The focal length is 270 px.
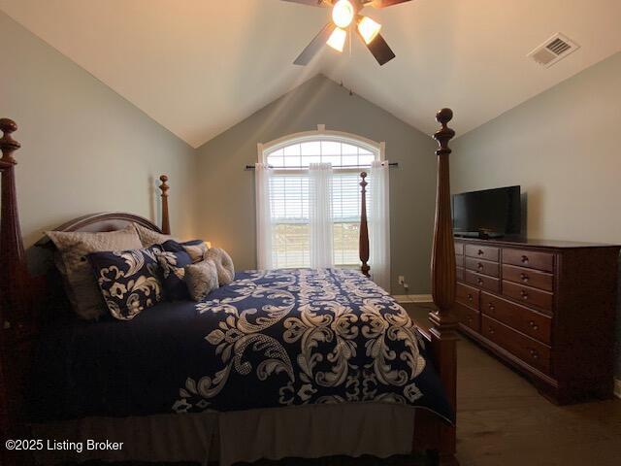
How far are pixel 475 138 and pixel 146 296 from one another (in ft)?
12.5

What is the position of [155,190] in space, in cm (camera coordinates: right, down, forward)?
(-157, -43, 270)

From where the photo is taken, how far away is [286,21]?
93.0 inches

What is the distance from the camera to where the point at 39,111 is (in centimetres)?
148

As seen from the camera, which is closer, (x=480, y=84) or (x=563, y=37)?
(x=563, y=37)

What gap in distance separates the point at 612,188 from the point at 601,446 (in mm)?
1604

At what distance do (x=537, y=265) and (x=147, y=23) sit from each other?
3163mm

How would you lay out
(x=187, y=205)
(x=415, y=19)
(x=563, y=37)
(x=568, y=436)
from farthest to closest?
(x=187, y=205) → (x=415, y=19) → (x=563, y=37) → (x=568, y=436)

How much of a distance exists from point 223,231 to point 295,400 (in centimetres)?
295

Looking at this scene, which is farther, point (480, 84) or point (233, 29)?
point (480, 84)

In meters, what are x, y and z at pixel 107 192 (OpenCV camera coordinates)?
(-1.54, -0.31, 2.01)

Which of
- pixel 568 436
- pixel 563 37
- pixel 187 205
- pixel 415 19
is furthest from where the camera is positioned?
pixel 187 205

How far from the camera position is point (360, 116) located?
3850 millimetres

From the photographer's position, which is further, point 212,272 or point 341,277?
point 341,277

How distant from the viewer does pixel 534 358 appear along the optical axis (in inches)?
74.7

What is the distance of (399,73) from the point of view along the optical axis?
2.93 meters

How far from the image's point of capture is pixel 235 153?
3770 mm

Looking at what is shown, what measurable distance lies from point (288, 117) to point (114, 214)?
8.73 ft

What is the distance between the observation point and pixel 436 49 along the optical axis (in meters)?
2.42

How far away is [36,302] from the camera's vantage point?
124 cm

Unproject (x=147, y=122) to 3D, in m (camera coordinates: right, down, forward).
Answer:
(-1.57, -1.05, 2.54)

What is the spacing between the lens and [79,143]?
1747mm

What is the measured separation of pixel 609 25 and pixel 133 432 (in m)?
3.53
